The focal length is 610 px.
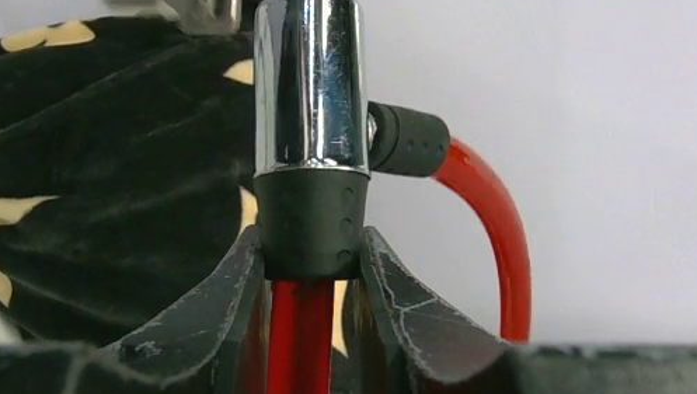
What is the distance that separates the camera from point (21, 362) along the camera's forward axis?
0.111ft

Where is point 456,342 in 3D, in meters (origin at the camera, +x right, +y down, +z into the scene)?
(0.014, 0.019, 0.079)

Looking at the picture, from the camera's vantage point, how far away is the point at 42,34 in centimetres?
54.5

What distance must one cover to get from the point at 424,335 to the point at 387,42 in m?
0.610

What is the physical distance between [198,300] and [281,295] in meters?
0.030

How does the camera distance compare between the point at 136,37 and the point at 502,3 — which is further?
the point at 502,3

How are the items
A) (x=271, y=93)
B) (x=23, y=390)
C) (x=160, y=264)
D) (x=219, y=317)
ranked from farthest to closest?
(x=160, y=264), (x=271, y=93), (x=219, y=317), (x=23, y=390)

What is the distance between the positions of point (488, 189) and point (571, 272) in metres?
0.543

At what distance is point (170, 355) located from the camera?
0.072m

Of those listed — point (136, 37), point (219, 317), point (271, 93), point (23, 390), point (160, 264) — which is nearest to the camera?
point (23, 390)

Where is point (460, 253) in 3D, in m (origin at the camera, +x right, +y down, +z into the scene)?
(0.124, 0.062, 0.684)

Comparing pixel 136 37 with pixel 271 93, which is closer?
pixel 271 93

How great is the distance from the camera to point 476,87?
0.660 m

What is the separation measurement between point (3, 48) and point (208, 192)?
25.1 centimetres

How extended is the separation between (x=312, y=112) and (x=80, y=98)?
1.397 ft

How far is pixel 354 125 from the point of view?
0.399 feet

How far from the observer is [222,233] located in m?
0.491

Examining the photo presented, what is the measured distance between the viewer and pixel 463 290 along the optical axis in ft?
2.261

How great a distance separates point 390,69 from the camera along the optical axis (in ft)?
2.183

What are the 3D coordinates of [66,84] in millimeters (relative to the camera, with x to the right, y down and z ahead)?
(-239, -95, 498)

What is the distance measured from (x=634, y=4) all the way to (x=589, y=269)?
283mm

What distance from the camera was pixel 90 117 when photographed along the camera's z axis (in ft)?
1.576

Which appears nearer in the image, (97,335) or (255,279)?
(255,279)
